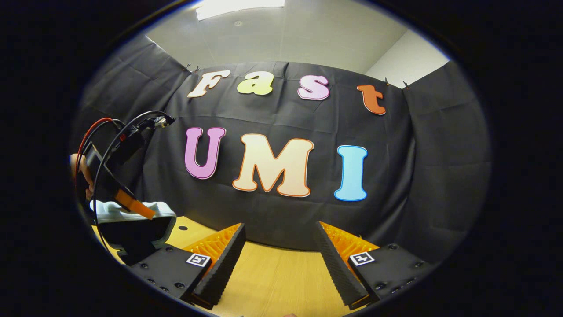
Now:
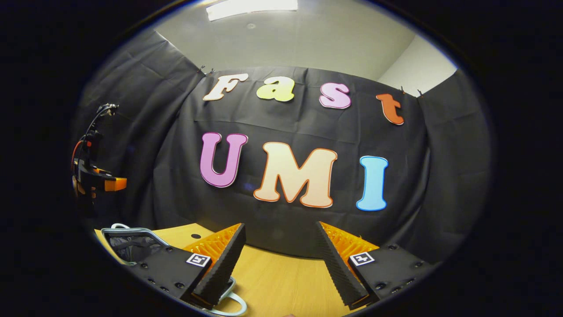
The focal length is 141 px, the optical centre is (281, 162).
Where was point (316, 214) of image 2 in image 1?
[293, 203]
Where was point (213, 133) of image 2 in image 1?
[195, 127]
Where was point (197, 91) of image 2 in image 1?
[182, 89]
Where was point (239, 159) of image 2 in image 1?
[219, 151]
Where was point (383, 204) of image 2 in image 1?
[363, 194]
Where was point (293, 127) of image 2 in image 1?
[271, 118]
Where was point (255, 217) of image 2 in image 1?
[235, 207]
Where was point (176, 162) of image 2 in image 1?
[163, 157]
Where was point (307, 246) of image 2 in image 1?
[287, 235]
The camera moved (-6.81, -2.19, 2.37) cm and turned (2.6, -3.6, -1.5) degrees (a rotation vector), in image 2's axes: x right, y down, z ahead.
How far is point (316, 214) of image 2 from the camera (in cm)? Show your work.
Match in image 1: (293, 203)
Lens distortion: too large to triangulate
Estimated depth ~ 57.6 cm
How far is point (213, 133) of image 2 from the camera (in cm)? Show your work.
Match in image 1: (195, 127)
Lens distortion: too large to triangulate
Estimated depth ~ 70.5 cm
